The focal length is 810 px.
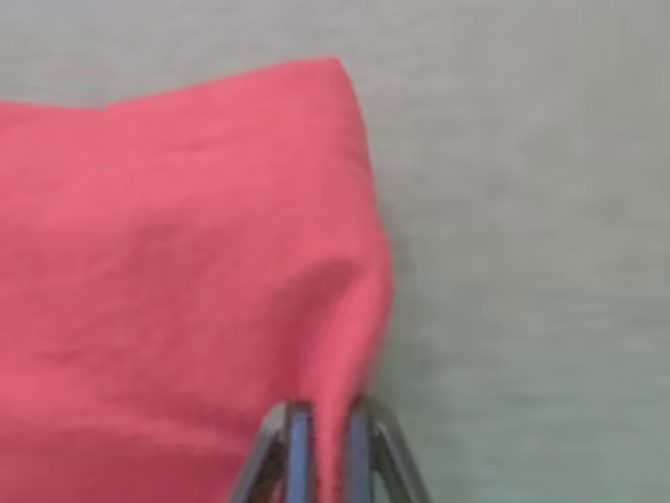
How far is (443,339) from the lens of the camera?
13.9 cm

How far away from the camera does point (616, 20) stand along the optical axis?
0.22 m

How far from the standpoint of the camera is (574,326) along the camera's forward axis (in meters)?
0.14

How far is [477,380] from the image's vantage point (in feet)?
0.43

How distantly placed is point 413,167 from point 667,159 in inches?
2.06

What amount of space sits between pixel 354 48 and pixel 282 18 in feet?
0.09

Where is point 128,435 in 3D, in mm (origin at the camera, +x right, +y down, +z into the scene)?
(-29, 26, 111)

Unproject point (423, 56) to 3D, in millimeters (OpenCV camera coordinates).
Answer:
(22, -47, 208)

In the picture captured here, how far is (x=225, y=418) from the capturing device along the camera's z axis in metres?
0.11

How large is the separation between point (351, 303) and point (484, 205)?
0.06 metres

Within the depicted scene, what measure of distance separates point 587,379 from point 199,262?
0.07 metres

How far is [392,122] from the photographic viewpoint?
0.611ft

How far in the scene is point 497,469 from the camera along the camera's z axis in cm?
12.0

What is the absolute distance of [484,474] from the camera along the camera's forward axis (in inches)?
4.70

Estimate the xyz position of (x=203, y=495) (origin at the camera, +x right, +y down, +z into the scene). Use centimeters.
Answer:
(-1.8, 3.4, 10.8)

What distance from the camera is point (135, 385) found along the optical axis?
0.12 metres

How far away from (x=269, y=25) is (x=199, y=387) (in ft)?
0.44
